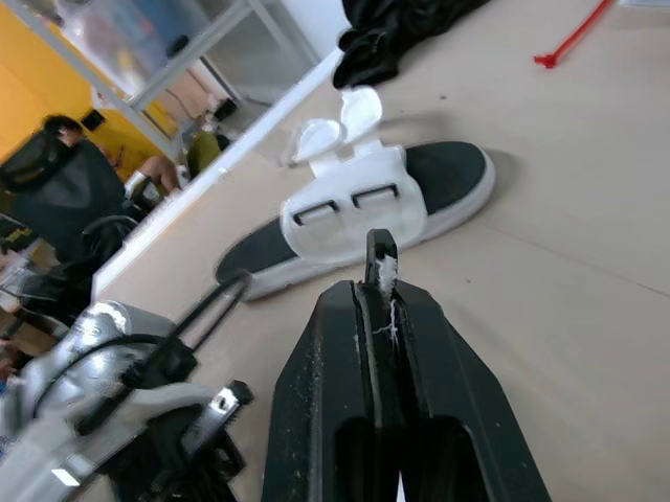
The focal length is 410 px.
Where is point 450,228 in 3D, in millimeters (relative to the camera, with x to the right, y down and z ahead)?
(84, -17, 297)

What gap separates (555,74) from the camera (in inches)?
13.84

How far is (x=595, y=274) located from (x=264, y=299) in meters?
0.260

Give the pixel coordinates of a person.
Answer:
(70, 132)

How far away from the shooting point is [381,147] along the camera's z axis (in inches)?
13.39

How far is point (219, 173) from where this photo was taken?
0.736 meters

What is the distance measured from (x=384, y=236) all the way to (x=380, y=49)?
0.545 metres

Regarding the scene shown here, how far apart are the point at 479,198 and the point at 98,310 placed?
0.278m

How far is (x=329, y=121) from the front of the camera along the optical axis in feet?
1.338

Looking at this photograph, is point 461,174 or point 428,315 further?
point 461,174

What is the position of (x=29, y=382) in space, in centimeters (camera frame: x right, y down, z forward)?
(-20.2, 8.6, 26.7)

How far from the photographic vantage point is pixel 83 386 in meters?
0.220

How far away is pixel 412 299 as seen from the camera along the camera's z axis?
0.078m

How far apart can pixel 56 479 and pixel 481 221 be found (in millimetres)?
270

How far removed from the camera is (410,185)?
290mm

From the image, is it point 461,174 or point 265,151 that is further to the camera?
point 265,151

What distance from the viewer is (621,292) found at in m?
0.198

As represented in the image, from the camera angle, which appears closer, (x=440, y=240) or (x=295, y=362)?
(x=295, y=362)
